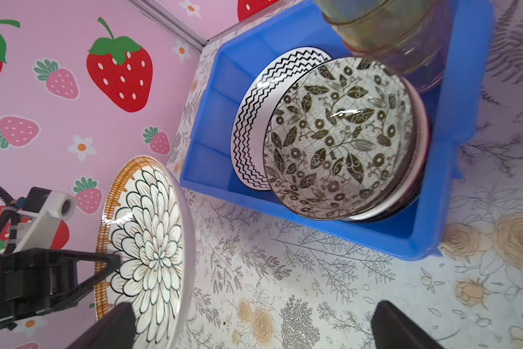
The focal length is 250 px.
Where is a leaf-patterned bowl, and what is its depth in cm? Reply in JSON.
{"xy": [337, 149], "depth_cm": 23.0}
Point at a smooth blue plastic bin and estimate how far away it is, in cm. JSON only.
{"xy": [303, 31], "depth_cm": 33.1}
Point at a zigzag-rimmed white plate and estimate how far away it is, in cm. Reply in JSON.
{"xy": [300, 60], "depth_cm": 36.6}
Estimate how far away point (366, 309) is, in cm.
25.3
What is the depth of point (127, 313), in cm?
9.0
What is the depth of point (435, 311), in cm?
21.4
